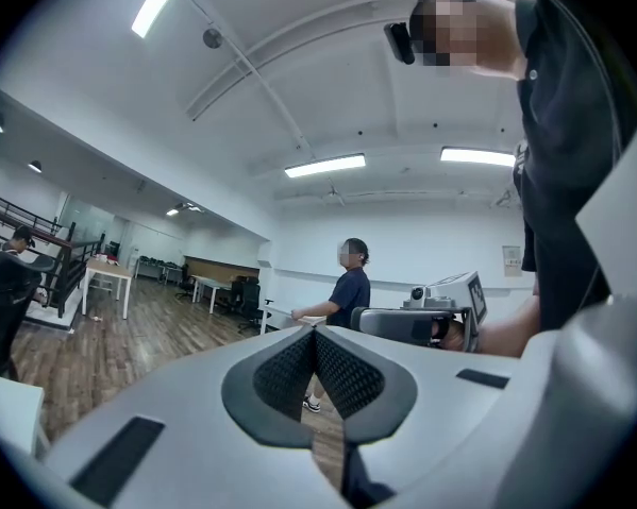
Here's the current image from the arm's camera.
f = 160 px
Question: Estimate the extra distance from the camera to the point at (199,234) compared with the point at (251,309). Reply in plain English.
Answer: About 220 cm.

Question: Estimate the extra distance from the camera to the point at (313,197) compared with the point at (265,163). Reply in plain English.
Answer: About 49 cm.

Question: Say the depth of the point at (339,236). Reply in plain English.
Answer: It's 328 cm away.

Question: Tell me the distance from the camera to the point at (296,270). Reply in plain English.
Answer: 352 cm, roughly.

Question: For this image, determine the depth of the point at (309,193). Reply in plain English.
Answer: Around 336 cm.

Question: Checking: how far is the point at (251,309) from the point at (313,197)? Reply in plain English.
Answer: It's about 278 cm.

